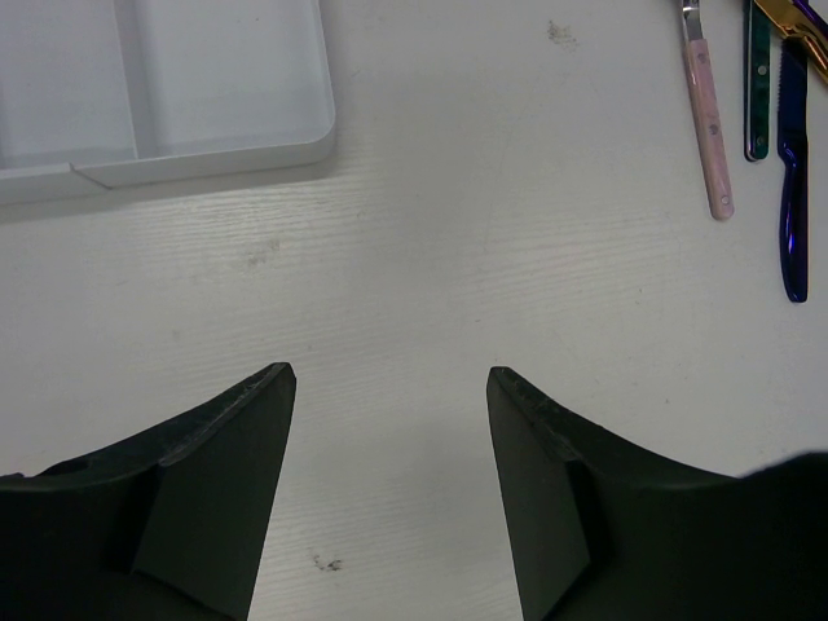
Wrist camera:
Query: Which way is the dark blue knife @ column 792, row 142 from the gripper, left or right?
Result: Right.
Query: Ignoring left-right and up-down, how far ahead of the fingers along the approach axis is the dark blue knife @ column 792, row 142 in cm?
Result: Approx. 22.1 cm.
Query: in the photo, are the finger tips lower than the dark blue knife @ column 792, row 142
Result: Yes.
